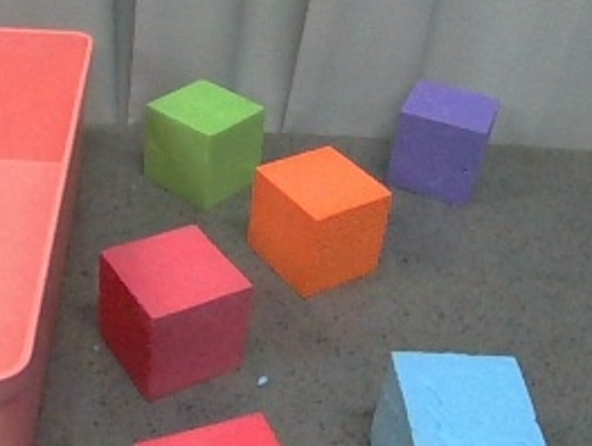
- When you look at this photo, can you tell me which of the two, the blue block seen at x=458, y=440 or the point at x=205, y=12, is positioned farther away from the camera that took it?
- the point at x=205, y=12
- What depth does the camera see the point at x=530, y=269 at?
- 62.5 cm
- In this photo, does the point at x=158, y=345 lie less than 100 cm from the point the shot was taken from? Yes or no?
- yes
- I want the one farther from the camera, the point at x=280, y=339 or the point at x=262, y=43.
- the point at x=262, y=43
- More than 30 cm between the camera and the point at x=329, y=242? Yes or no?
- yes
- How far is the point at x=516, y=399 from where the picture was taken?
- 42.6 cm
